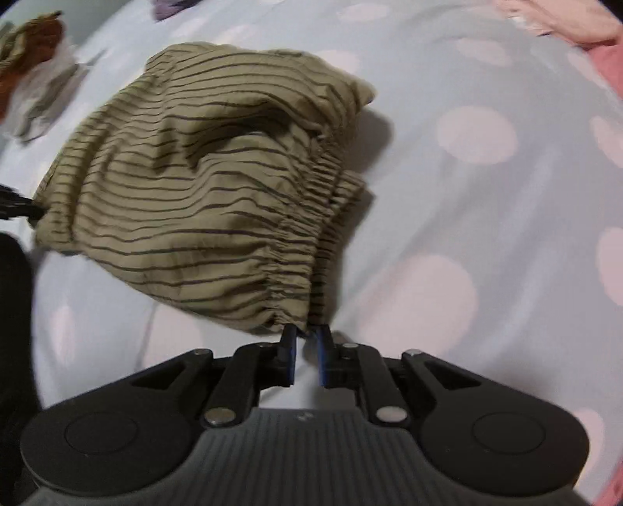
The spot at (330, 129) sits 162 mm from the camera.
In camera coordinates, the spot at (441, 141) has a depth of 204 mm.
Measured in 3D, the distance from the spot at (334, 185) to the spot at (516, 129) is 189 mm.
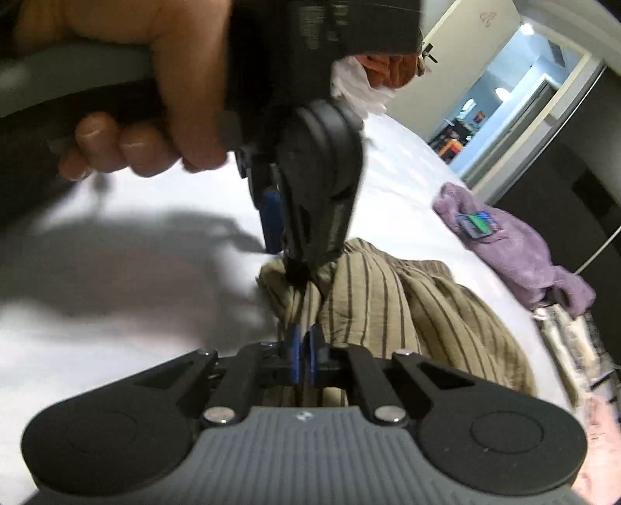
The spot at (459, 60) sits 1731 mm from the camera.
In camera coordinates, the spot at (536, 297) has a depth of 562 mm.
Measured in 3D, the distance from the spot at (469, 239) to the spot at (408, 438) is 611 mm.
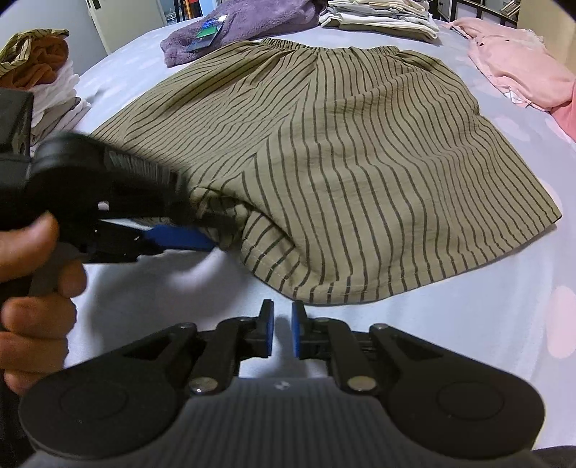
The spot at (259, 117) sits 300 mm from the camera.
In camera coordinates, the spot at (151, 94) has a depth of 346 mm.
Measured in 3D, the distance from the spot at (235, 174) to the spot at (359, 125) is 149 mm.
